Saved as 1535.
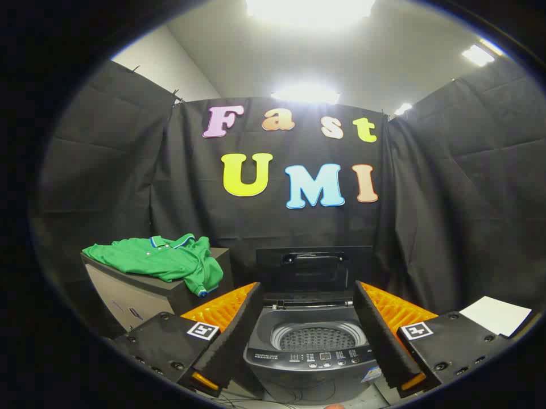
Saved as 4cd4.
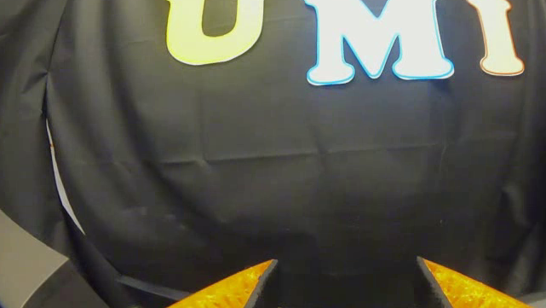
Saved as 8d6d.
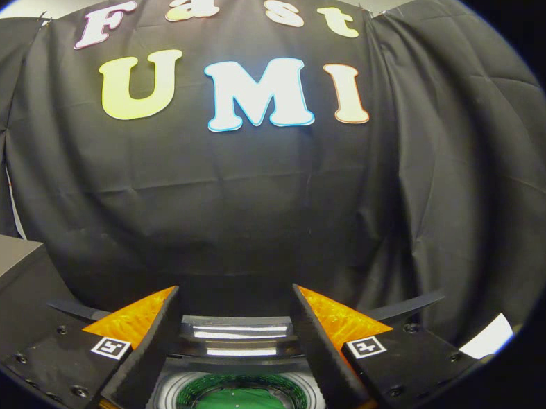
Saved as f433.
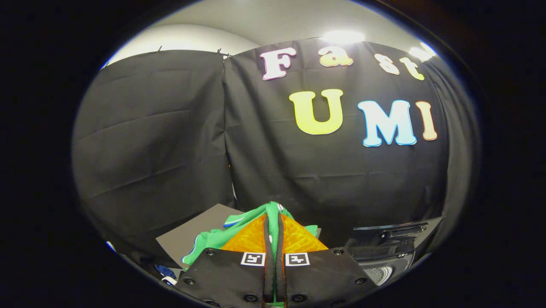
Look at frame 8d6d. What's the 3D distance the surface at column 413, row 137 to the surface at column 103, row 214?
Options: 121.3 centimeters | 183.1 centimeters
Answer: 121.3 centimeters
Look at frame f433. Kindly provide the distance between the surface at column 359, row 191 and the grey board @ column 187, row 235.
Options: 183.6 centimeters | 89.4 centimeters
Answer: 89.4 centimeters
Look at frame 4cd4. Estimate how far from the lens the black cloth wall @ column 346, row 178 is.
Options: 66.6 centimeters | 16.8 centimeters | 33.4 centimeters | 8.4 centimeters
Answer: 66.6 centimeters
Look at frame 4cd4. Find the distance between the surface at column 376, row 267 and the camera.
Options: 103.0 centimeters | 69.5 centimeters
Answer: 69.5 centimeters
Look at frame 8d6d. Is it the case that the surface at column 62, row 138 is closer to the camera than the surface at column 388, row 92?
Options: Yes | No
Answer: Yes
